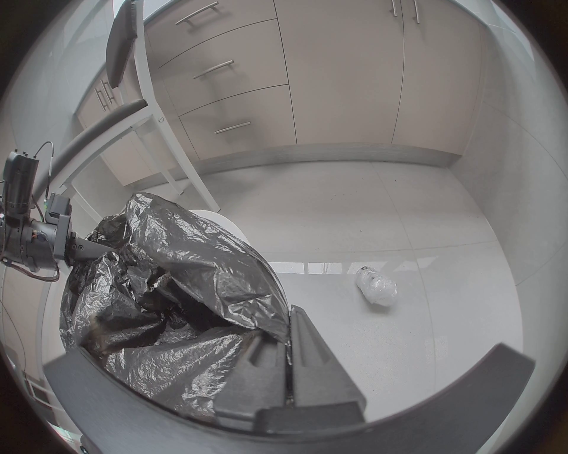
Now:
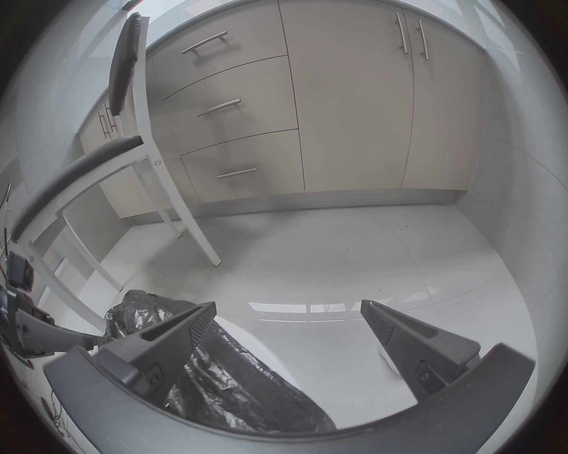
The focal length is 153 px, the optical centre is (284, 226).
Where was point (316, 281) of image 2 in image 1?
[303, 221]
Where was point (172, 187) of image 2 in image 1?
[175, 141]
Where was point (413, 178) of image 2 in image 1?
[404, 136]
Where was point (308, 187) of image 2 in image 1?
[299, 139]
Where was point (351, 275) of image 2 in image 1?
[335, 218]
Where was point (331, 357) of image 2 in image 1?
[312, 284]
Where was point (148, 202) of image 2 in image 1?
[150, 165]
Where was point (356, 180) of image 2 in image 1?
[346, 133]
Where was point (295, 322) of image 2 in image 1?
[283, 254]
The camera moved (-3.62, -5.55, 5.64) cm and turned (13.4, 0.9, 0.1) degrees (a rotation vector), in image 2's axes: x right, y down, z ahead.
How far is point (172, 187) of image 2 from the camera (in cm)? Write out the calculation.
Same point in image 1: (175, 141)
Lens distortion: too large to triangulate
Depth ≈ 30.9 cm
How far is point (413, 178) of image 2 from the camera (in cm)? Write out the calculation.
Same point in image 1: (404, 136)
Lens distortion: too large to triangulate
Depth ≈ 45.8 cm
